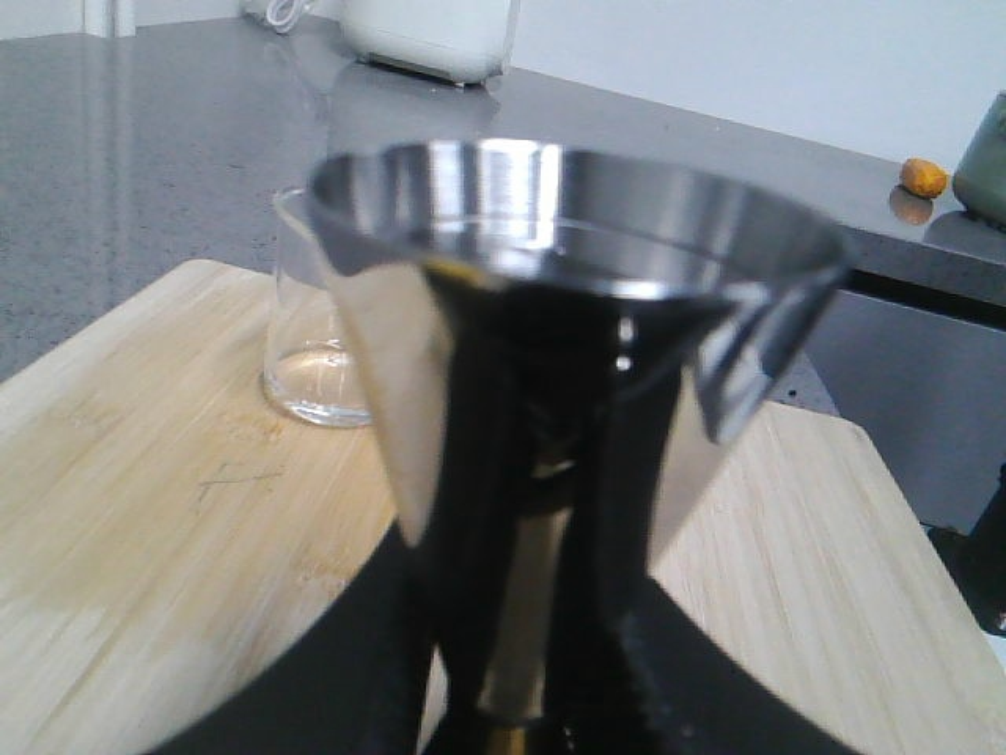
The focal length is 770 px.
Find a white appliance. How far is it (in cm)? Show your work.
Position in the image: (456, 40)
Opposite edges: (348, 41), (511, 41)
Size in the image = 511 - 348 = 163 px
Real size: about 20.3 cm
Depth = focal length * real size / size in the image = 770 * 20.3 / 163 = 95.9 cm
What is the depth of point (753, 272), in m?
0.138
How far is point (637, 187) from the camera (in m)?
0.139
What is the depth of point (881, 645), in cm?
20.0
